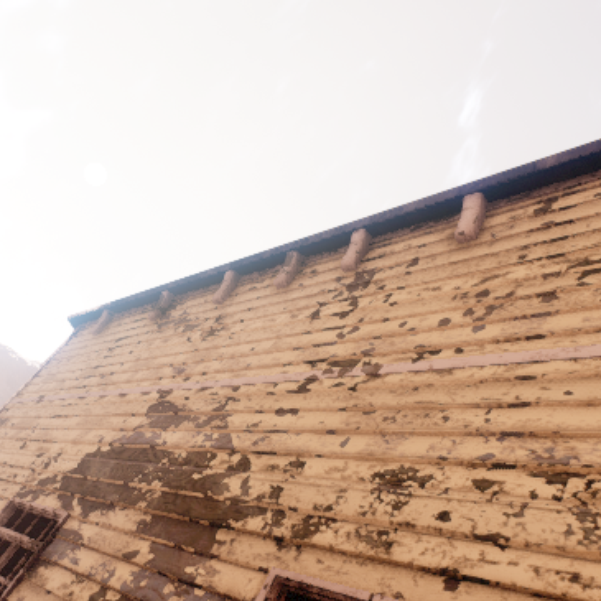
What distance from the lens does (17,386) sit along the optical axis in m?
44.1

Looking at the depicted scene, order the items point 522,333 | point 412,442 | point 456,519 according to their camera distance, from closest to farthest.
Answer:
point 456,519
point 412,442
point 522,333

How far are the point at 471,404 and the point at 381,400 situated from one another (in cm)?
63

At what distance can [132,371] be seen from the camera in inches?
260

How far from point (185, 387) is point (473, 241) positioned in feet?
10.0

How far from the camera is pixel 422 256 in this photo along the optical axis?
5.10 m

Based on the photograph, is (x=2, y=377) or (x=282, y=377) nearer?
(x=282, y=377)

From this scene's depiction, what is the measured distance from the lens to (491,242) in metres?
4.73

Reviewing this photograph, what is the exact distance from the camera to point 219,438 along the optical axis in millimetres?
4354

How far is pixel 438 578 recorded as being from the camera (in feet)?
8.30

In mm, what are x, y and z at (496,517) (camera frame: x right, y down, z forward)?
(923, 1060, 2645)

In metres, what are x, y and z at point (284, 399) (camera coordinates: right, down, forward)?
(-0.16, 0.83, 4.36)

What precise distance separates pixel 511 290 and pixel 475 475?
1.60m

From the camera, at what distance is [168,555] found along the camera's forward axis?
11.4 ft

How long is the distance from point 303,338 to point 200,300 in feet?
9.18

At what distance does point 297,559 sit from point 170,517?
1312mm

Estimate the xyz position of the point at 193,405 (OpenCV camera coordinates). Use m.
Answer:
(-1.07, 1.05, 5.04)

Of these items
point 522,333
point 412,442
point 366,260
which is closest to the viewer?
point 412,442

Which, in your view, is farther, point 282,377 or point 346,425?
point 282,377

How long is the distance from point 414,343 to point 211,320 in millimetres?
3161

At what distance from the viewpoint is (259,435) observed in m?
4.13

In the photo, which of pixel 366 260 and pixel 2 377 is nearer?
pixel 366 260

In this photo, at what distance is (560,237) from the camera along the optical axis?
428 cm
